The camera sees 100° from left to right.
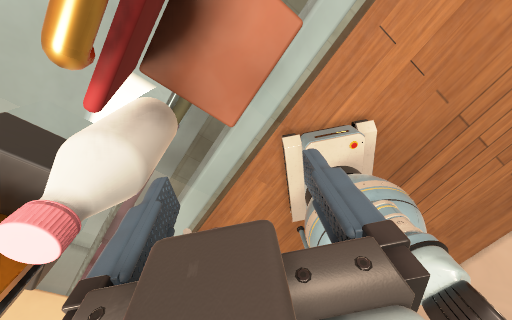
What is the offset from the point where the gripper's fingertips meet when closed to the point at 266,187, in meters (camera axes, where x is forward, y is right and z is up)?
(1.367, 0.086, -0.180)

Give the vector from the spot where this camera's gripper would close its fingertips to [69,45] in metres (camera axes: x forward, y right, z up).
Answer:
(-0.070, -0.062, 0.060)

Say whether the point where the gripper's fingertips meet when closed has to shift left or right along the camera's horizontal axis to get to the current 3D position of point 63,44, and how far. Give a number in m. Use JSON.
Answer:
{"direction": "left", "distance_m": 0.064}

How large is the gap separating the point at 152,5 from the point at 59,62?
0.241ft

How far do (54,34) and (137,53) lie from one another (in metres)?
0.102

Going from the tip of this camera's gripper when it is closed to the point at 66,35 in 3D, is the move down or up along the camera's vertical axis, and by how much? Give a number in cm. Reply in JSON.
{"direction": "up", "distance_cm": 6.3}

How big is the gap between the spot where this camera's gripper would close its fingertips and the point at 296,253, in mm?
93

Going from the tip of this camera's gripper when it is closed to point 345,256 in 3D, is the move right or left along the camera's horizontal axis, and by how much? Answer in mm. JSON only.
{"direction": "right", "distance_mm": 39}

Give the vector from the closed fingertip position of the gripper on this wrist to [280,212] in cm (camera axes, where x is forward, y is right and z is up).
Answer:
(149.1, 19.9, -38.7)

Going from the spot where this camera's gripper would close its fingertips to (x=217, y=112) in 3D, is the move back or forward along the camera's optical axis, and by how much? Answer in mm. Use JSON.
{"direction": "forward", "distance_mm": 100}

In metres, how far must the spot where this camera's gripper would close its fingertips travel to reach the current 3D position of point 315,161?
0.056

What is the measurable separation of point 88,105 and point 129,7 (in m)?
0.059

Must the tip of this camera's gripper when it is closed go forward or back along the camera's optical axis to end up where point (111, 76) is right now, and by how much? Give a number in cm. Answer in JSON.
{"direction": "back", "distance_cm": 3.6}

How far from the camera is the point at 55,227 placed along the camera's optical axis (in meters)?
0.124

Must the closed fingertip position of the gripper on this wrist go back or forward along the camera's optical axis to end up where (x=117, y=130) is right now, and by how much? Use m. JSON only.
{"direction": "forward", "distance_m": 0.034}

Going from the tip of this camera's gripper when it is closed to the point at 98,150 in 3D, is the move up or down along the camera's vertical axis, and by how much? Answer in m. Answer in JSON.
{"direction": "up", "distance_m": 0.021}

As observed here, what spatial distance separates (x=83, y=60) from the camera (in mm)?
95

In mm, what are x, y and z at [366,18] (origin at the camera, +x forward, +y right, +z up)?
(1087, 556, 712)

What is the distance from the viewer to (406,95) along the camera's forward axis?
1.301 metres

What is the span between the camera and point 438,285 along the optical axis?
0.586 meters
